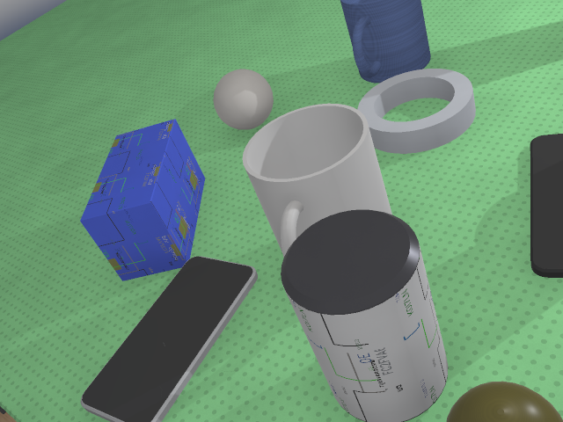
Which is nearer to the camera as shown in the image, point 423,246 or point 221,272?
point 423,246

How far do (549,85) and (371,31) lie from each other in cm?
18.1

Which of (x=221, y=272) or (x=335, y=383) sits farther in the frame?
(x=221, y=272)

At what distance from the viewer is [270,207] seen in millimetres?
402

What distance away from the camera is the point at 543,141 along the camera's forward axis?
1.578 feet

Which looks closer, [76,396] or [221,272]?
[76,396]

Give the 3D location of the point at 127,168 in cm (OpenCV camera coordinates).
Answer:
(-13.6, -3.8, 52.5)

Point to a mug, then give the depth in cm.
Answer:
(310,153), 46.0 cm

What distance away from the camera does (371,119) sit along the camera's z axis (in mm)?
557

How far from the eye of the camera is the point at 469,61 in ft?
2.05

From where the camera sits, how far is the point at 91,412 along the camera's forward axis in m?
0.42

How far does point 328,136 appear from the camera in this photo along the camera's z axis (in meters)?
0.45

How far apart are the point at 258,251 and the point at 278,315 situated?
0.08 m

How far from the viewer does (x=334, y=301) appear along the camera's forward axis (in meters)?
0.28

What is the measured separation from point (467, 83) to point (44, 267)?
1.459ft

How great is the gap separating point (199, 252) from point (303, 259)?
9.04 inches

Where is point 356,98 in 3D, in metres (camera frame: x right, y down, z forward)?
(0.081, -0.121, 0.641)

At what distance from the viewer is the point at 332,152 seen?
1.502ft
